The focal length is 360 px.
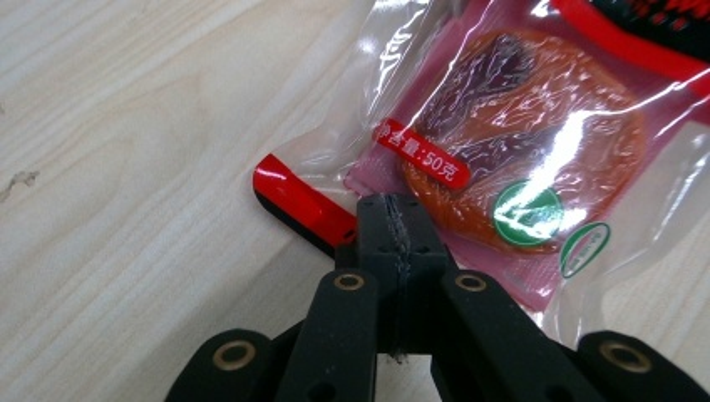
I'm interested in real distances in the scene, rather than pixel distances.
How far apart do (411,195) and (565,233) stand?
40mm

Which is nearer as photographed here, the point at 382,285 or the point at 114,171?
the point at 382,285

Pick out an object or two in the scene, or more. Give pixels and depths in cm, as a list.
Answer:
- red-edged snack packet (503, 158): 10.0 cm
- table (126, 126): 11.8 cm

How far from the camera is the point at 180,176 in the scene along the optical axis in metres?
0.116

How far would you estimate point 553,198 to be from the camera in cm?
9.8

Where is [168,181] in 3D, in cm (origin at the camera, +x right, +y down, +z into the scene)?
(-5.9, -0.6, 11.5)

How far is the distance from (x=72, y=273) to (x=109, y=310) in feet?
0.052

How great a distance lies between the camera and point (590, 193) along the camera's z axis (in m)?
0.097

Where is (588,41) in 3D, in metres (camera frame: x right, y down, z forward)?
(0.065, -0.045, 0.101)

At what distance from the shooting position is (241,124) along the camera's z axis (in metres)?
0.121

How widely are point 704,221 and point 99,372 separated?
19.7cm

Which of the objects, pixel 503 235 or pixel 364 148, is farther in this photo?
pixel 364 148

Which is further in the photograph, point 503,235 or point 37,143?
point 37,143

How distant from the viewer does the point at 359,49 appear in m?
0.131

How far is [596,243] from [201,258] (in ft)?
0.390

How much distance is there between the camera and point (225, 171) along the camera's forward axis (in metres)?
0.117

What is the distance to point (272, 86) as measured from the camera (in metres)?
0.125

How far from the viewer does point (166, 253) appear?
109mm
